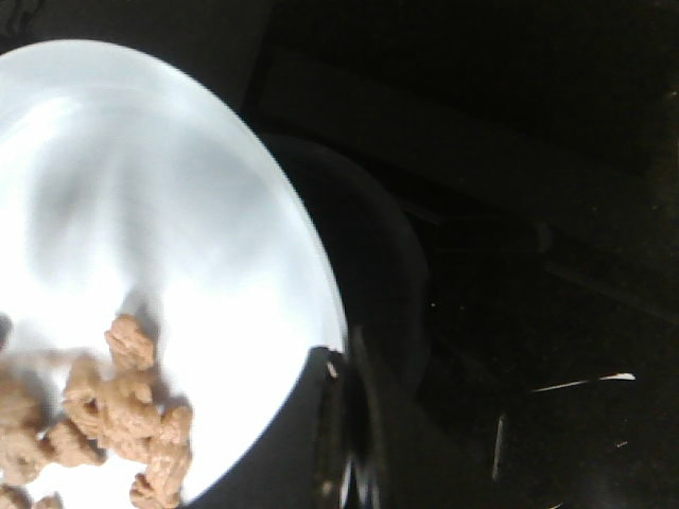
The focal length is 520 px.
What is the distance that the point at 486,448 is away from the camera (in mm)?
180

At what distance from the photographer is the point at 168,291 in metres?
0.158

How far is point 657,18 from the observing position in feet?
0.546

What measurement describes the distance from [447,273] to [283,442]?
0.389ft

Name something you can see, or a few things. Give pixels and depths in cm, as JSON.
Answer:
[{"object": "plate", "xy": [160, 212], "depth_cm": 15.4}]

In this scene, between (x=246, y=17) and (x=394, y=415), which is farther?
(x=246, y=17)

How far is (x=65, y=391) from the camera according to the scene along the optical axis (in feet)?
0.525

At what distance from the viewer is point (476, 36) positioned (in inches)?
7.05

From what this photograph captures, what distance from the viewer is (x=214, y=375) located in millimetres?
149

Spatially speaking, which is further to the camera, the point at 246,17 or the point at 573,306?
the point at 246,17

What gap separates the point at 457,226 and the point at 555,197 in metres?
0.033

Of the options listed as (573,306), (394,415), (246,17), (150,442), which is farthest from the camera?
(246,17)

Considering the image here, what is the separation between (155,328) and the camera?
0.522 ft

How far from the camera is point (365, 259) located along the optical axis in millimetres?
188

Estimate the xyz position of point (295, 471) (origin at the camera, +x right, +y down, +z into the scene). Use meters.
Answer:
(-0.005, 0.030, 0.069)

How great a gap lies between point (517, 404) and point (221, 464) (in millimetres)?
98

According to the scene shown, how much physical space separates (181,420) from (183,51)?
5.54 inches

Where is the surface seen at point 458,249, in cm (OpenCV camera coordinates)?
(4.3, 0.3, 18.2)
